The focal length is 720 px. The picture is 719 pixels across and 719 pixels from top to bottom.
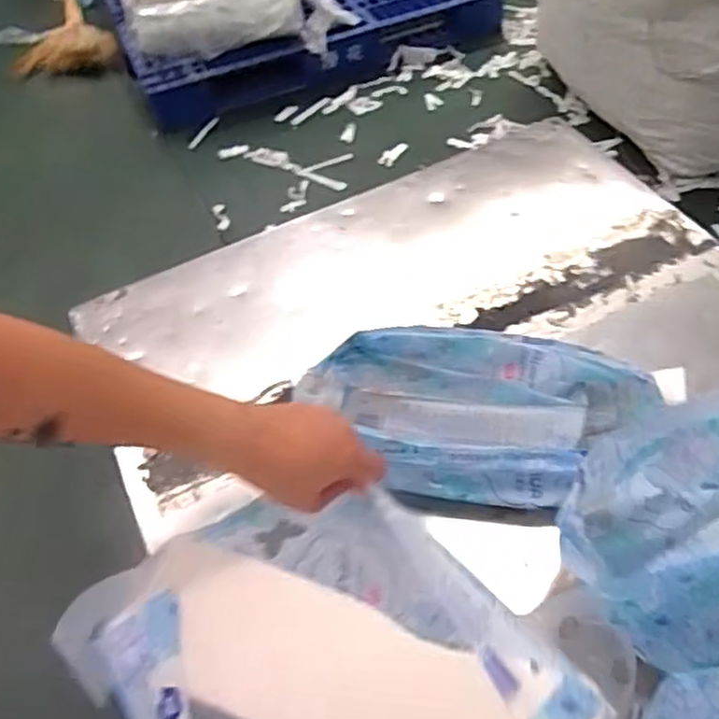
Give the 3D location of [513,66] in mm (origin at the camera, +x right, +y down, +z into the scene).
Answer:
(553, -1052, 2480)

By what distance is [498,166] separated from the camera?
3.174ft

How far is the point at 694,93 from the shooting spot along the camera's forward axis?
5.949 feet

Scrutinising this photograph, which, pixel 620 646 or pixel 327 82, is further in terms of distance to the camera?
pixel 327 82

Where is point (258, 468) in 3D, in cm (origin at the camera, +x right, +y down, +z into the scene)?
(-6.6, 7.2, 49.1)

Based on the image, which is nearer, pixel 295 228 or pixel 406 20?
pixel 295 228

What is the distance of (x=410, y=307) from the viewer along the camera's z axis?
32.81 inches

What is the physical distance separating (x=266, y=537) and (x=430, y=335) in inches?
10.27

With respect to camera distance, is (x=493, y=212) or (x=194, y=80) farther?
(x=194, y=80)

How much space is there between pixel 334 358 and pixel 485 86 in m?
1.993

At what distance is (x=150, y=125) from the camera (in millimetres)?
2502

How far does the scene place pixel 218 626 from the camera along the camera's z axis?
46.7cm

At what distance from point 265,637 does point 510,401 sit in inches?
13.62

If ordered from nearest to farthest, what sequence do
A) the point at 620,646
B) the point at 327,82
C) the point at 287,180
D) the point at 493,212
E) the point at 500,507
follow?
the point at 620,646, the point at 500,507, the point at 493,212, the point at 287,180, the point at 327,82

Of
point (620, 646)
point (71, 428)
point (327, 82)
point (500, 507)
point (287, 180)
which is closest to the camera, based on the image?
point (71, 428)

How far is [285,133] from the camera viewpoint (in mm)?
2378

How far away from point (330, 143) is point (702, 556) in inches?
82.37

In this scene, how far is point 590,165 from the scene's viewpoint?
94.5 centimetres

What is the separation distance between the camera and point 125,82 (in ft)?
8.469

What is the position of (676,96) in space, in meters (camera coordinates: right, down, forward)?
(0.867, -0.719, 1.848)

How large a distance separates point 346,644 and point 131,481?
34.7 cm

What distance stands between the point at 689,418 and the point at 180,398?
42.1 cm

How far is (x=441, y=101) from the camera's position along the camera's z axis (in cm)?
243.0
